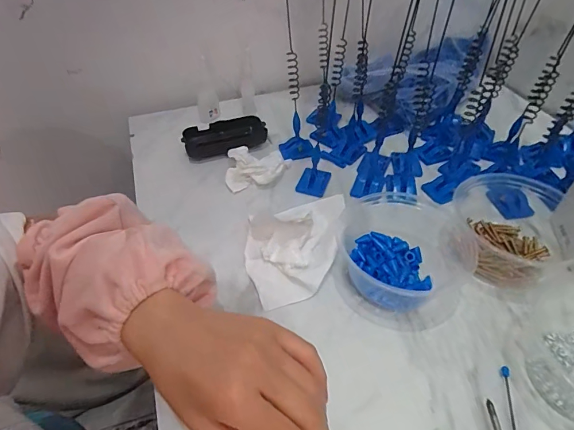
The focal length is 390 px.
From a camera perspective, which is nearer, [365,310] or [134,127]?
[365,310]

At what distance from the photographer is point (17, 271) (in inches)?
12.50

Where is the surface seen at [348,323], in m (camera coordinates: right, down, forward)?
(0.053, 0.095, 0.351)

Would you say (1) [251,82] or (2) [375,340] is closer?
(2) [375,340]

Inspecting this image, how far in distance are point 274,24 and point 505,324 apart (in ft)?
1.370

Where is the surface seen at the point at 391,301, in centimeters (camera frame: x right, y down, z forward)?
(9.1, 7.6, 35.0)

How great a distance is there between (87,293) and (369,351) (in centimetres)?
22.5

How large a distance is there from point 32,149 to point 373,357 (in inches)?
23.87

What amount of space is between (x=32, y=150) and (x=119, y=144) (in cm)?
13.6

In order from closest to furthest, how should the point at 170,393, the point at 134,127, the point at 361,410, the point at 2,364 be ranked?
1. the point at 170,393
2. the point at 361,410
3. the point at 2,364
4. the point at 134,127

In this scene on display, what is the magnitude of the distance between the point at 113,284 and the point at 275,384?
0.123m

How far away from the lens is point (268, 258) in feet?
1.264

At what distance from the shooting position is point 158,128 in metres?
0.537

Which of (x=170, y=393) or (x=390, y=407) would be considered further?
(x=390, y=407)

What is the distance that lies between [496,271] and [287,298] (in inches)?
7.91

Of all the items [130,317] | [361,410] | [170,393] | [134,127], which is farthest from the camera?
[134,127]

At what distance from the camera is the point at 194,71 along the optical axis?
539 mm

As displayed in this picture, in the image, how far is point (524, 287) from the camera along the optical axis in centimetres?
37.5

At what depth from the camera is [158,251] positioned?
10.90 inches

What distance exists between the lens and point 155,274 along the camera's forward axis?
27.2 cm

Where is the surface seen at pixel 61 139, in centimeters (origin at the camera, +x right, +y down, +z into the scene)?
(-36.1, -12.0, 61.2)

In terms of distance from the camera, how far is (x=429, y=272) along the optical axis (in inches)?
15.08

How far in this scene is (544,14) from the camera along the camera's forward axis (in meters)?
0.555
